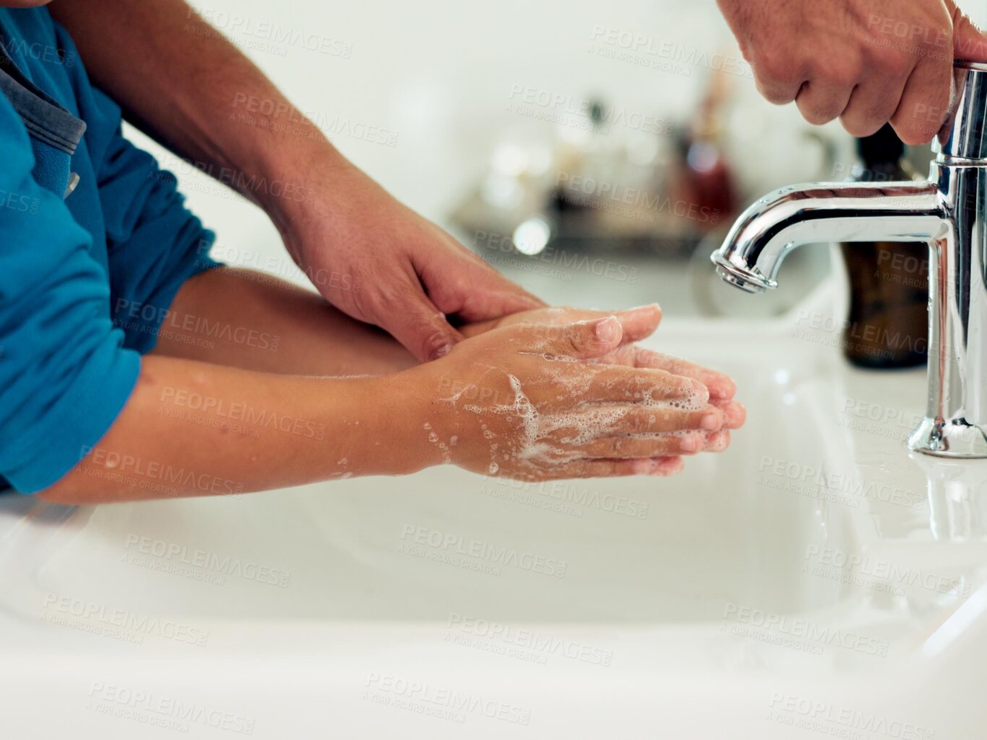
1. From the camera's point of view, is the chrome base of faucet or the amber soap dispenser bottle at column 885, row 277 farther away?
The amber soap dispenser bottle, by depth.
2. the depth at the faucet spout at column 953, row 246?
Roughly 0.606 metres from the viewpoint.
